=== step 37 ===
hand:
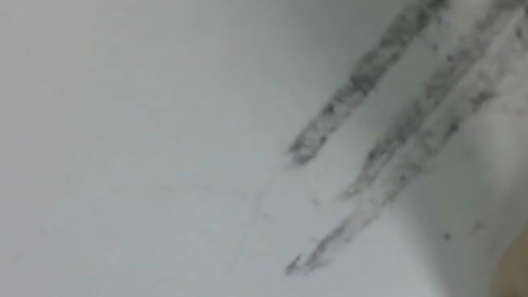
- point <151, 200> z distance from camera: 12 centimetres
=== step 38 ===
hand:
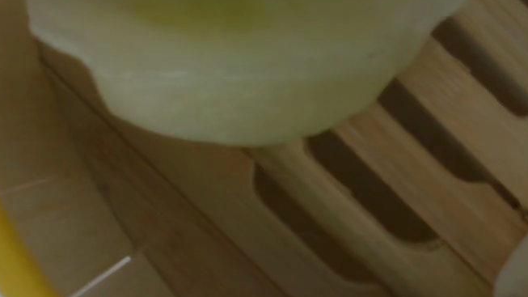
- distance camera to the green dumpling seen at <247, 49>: 11 centimetres
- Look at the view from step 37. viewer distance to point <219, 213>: 11 centimetres
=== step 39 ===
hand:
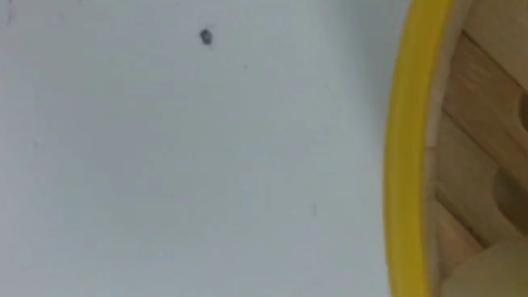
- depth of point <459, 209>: 15 centimetres
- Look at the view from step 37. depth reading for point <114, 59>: 11 centimetres
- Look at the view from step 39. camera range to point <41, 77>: 21 centimetres
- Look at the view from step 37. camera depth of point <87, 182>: 12 centimetres
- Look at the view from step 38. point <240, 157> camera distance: 13 centimetres
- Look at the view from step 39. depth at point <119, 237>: 20 centimetres
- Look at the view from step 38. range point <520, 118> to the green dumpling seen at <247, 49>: 5 centimetres
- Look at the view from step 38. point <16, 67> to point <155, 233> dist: 4 centimetres
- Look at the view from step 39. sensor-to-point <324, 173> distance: 18 centimetres
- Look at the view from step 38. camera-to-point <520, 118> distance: 11 centimetres
